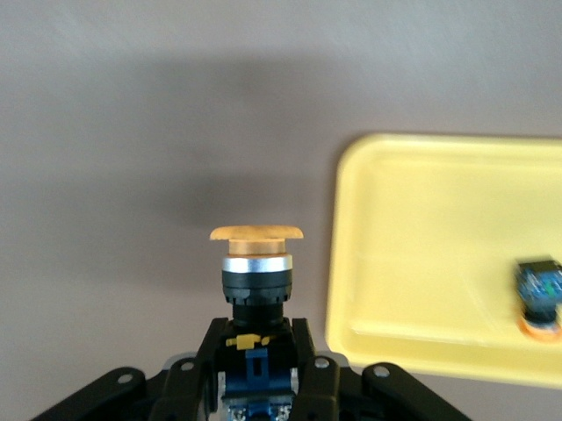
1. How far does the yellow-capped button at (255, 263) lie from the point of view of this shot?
About 5.3 inches
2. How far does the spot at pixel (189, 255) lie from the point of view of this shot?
About 15.4 inches
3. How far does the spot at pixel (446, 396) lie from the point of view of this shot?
About 17.2 inches
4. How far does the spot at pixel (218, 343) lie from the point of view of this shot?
About 5.3 inches
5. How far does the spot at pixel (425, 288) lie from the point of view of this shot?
About 14.6 inches
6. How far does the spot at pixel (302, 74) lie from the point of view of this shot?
About 11.6 inches
